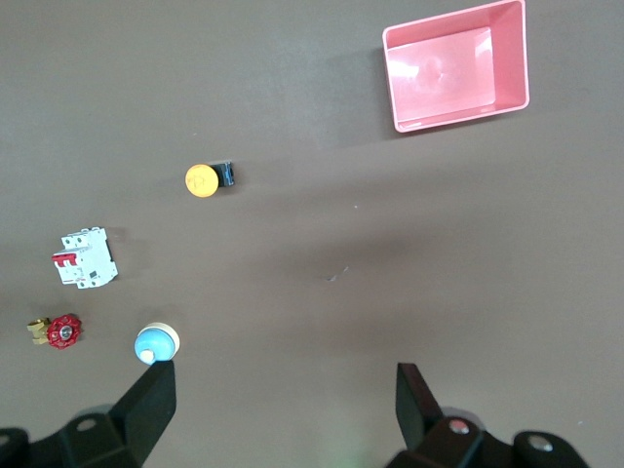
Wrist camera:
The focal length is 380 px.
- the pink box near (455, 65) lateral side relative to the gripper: right
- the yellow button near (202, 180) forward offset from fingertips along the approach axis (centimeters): 29.7
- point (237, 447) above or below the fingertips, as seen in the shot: below
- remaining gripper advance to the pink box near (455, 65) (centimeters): 32.6
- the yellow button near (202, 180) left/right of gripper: left
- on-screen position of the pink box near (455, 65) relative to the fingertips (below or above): above
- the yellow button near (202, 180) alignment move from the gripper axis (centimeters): left by 11.9, then up by 9.1
